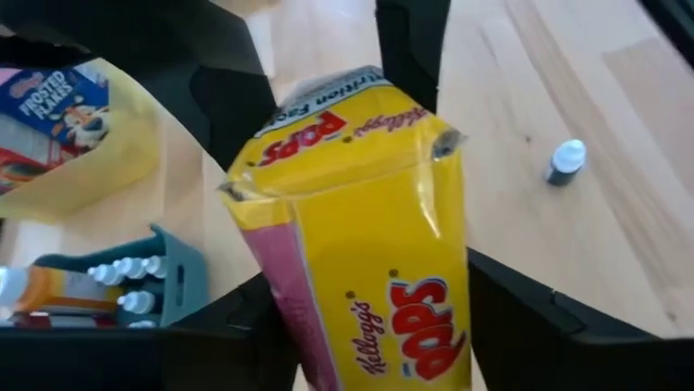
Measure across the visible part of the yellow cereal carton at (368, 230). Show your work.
Actual span ~ 3.9 cm
Edge pixels: (245, 236), (463, 226)
Apparent span = sqrt((463 - 245)**2 + (236 - 226)**2) = 218 px
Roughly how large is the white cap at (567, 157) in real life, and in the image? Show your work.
Actual span ~ 2.3 cm
Edge pixels: (556, 169), (582, 143)
Apparent span = sqrt((582 - 556)**2 + (169 - 143)**2) = 37 px
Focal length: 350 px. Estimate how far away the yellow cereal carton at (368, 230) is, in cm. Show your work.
Depth = focal length * actual span / apparent span = 350 * 3.9 / 218 = 6.3 cm
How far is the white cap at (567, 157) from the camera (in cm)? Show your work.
Depth = focal length * actual span / apparent span = 350 * 2.3 / 37 = 21.8 cm
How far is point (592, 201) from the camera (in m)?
0.247
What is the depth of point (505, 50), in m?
0.310
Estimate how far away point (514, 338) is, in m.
0.072
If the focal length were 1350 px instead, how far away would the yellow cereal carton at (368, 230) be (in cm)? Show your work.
Depth = focal length * actual span / apparent span = 1350 * 3.9 / 218 = 24.2 cm
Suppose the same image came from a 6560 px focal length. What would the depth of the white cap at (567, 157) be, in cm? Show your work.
Depth = focal length * actual span / apparent span = 6560 * 2.3 / 37 = 407.8 cm
